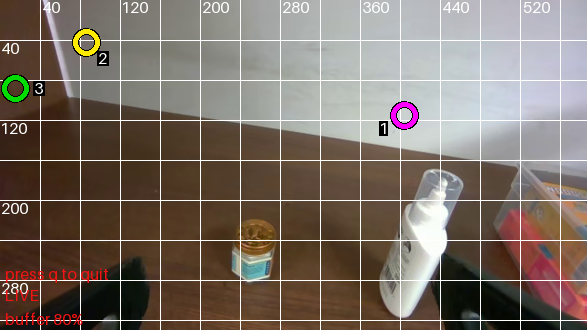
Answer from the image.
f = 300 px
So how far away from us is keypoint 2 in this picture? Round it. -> 61 cm.
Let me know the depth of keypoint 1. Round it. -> 60 cm.
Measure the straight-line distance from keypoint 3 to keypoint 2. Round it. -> 16 cm.
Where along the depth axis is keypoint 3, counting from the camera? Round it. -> 56 cm.
